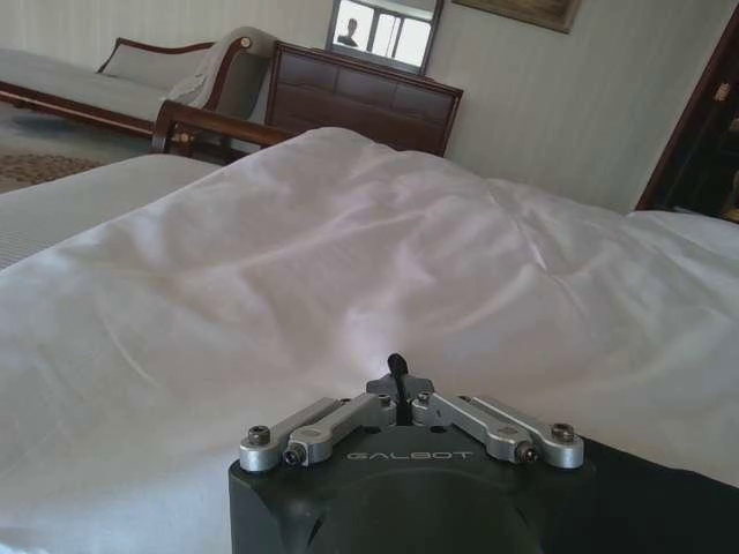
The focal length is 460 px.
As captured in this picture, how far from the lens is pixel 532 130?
325.7 cm

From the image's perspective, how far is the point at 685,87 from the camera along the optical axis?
3.10 meters

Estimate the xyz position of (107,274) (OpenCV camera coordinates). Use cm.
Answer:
(-16.8, -0.6, 28.9)

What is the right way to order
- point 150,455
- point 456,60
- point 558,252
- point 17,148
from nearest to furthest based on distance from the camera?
point 150,455 → point 558,252 → point 17,148 → point 456,60

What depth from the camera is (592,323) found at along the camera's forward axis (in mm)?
481

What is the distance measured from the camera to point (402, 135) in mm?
2849

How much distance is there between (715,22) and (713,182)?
1.02 m

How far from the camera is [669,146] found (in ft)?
10.39

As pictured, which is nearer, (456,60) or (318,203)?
(318,203)

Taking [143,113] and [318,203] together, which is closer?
[318,203]

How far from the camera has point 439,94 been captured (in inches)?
108.12

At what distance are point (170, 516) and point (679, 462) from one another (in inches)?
12.21

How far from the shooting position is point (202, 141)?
3.07 m

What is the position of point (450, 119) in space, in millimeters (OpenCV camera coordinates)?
(490, -1014, 2809)

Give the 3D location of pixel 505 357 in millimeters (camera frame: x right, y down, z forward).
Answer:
(109, 60, 371)

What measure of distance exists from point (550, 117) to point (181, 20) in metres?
2.64

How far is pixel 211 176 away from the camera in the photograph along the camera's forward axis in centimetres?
60.1

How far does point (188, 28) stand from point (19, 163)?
151.8 centimetres

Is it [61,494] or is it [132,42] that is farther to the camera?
[132,42]

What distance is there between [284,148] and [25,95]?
8.845ft

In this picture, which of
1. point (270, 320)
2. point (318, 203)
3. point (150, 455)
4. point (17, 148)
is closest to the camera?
point (150, 455)

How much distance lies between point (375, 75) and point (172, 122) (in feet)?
5.33

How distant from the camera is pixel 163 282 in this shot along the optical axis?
30.5 centimetres
